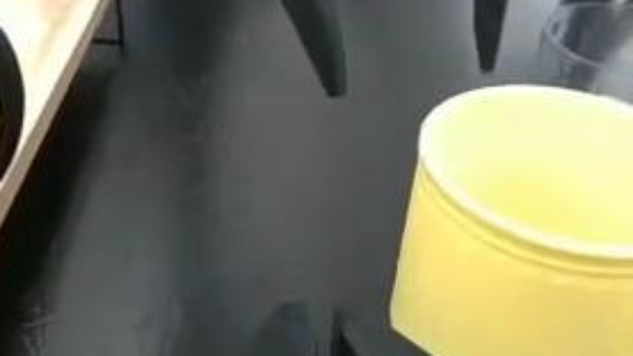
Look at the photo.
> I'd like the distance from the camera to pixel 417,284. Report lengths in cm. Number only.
23.1
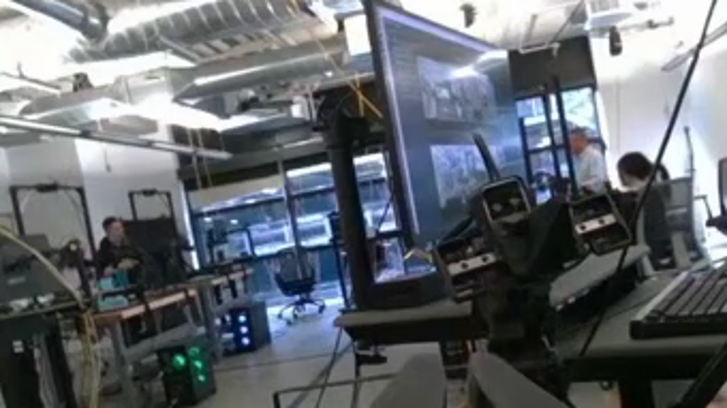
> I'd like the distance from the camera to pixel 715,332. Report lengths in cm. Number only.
96.3
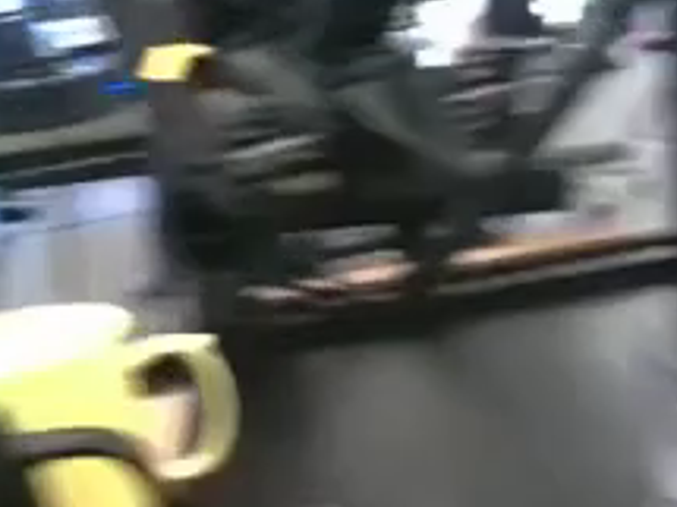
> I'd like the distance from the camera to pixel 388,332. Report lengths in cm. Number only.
78.2
